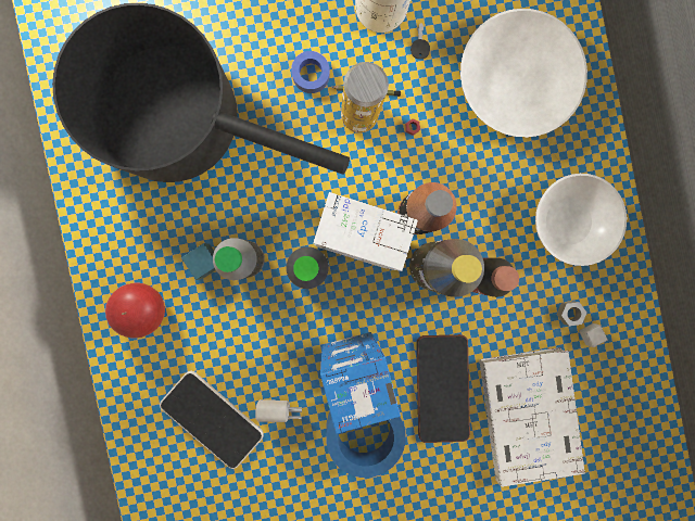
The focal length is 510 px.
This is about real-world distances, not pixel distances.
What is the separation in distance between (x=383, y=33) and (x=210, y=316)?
475 millimetres

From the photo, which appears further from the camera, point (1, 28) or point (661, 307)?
point (661, 307)

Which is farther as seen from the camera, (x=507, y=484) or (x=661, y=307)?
(x=661, y=307)

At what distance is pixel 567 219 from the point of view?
742 millimetres

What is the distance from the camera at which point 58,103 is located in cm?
60.8

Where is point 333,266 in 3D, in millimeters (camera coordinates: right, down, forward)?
(-19, 9, 734)

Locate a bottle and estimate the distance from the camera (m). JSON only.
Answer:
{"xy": [429, 207], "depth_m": 0.593}

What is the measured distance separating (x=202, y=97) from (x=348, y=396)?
462mm

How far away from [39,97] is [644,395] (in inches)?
38.08

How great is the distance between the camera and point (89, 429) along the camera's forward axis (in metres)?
0.825

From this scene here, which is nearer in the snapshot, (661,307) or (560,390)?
(560,390)

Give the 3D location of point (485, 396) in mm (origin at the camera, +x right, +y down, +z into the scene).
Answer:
(198, 195, 734)

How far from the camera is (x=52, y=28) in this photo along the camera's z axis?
71.8 cm

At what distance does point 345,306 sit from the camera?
73.5 cm

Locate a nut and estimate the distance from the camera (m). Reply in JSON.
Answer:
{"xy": [578, 316], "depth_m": 0.737}

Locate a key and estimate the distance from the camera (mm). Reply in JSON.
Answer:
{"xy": [420, 46], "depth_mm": 733}

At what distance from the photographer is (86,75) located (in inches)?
26.27

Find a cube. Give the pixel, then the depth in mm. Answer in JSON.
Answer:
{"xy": [200, 261], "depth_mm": 691}

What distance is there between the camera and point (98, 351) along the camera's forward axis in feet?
2.369

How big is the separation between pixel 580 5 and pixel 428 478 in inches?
28.35

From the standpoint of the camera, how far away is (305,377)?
2.405 ft
